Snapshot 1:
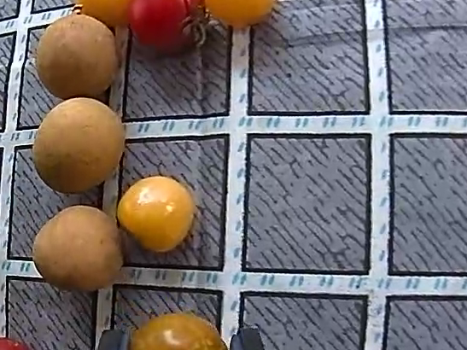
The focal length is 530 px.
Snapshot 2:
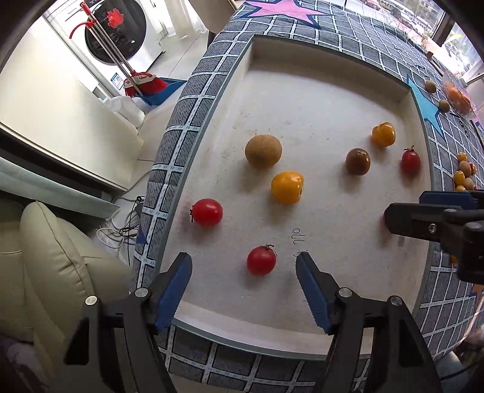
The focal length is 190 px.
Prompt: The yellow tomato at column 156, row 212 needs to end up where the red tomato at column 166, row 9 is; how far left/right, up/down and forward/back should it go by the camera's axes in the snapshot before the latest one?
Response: 2 millimeters right, 56 millimeters up, 1 millimeter forward

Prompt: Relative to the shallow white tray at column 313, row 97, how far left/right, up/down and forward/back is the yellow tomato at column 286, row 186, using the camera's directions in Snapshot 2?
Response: 44 millimeters left, 101 millimeters down, 37 millimeters back

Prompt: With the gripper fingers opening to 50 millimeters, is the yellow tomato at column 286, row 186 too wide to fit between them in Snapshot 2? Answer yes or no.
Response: no

